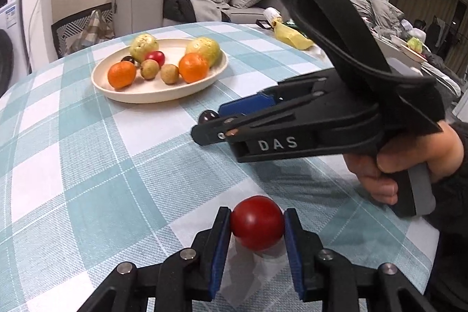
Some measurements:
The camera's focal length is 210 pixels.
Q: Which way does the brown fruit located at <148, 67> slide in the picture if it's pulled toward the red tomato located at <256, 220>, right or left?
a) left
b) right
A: b
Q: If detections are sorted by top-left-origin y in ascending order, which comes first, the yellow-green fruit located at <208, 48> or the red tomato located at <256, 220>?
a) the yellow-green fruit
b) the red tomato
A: a
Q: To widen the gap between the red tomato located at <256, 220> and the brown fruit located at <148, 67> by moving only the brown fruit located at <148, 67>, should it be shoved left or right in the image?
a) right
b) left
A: b
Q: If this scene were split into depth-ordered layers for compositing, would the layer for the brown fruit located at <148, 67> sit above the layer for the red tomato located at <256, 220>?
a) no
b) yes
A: a
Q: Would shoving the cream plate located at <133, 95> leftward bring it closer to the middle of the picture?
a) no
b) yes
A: a
